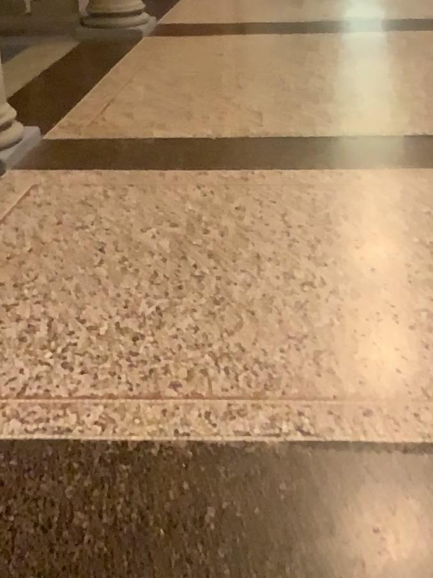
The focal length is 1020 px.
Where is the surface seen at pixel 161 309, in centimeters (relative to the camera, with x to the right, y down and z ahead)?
(-17, 6, 330)

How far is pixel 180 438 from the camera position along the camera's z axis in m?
2.64

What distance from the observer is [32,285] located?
3517mm

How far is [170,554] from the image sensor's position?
7.31 ft

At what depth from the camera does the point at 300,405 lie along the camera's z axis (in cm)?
274

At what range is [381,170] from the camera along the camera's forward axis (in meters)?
4.45

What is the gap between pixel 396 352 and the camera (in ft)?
9.74

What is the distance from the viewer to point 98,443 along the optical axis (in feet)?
8.66

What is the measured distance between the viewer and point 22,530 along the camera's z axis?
233cm

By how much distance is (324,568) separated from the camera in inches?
85.0
